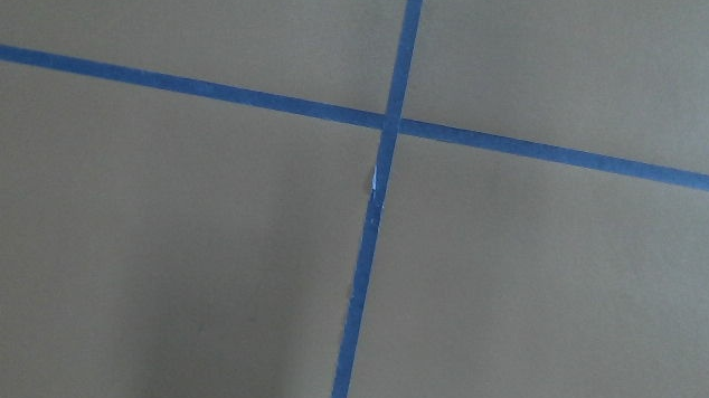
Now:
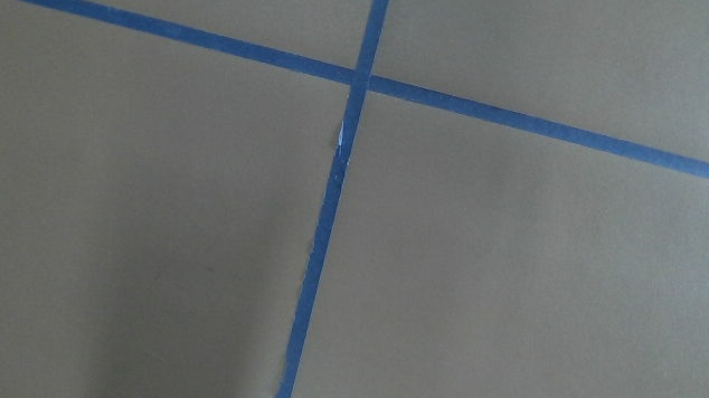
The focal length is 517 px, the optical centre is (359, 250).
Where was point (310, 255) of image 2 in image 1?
[350, 300]
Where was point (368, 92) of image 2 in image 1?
[399, 135]
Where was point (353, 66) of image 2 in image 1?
[383, 111]
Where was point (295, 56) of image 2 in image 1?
[325, 105]
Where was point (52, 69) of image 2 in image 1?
[91, 134]
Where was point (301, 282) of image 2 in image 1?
[342, 327]
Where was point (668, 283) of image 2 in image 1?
out of view
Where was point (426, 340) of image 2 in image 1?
[472, 380]
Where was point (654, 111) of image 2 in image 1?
[690, 134]
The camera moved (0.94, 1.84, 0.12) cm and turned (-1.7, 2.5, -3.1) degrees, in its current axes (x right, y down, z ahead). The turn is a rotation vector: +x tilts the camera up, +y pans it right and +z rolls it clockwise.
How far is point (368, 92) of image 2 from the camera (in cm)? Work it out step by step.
Same point in image 1: (399, 135)
Lens distortion: small
With the camera's turn undone = (399, 135) rotated by (1.7, -2.5, 3.1) degrees = (383, 121)
Parallax in y = 121 - 92 = 29 px
Pixels from centre = 121 - 250 = -129 px
Depth = (focal length * move down - pixels from centre * move ahead) / parallax = (517 * 1.84 - (-129) * 0.12) / 29 = (951.28 - (-15.48)) / 29 = 966.76 / 29 = 33.3 cm
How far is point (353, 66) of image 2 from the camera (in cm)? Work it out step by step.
Same point in image 1: (383, 111)
Lens distortion: small
With the camera's turn undone = (383, 111) rotated by (1.7, -2.5, 3.1) degrees = (368, 96)
Parallax in y = 96 - 66 = 30 px
Pixels from centre = 96 - 250 = -154 px
Depth = (focal length * move down - pixels from centre * move ahead) / parallax = (517 * 1.84 - (-154) * 0.12) / 30 = (951.28 - (-18.48)) / 30 = 969.76 / 30 = 32.3 cm
